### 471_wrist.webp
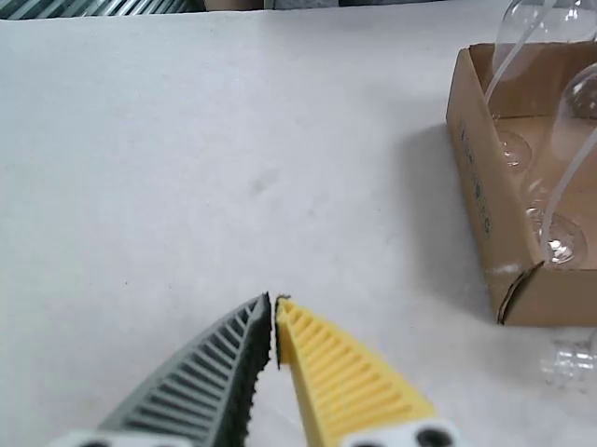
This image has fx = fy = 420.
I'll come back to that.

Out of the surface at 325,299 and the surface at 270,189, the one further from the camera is the surface at 270,189.
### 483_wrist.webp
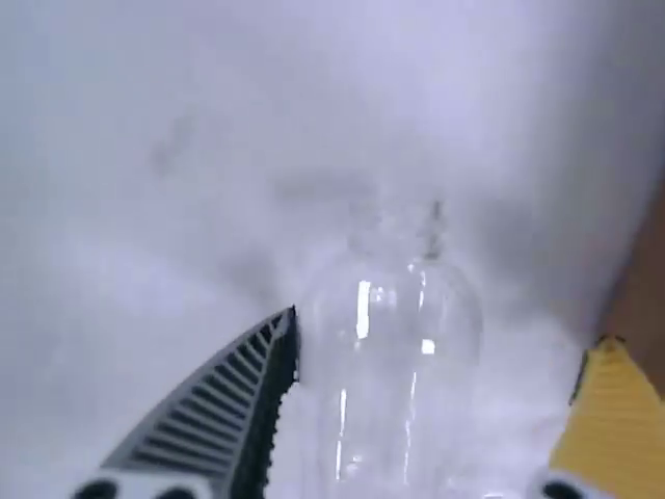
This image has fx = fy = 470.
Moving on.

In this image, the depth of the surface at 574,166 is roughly 12.2 cm.
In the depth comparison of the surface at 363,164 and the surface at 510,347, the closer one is the surface at 363,164.
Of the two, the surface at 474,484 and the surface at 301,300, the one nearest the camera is the surface at 301,300.
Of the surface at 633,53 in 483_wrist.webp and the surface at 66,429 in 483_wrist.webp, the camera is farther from the surface at 66,429 in 483_wrist.webp.
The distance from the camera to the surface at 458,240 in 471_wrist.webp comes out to 28.2 cm.
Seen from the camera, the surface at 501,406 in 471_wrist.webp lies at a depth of 22.0 cm.
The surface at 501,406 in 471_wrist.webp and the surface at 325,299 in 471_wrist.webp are 11.0 cm apart.
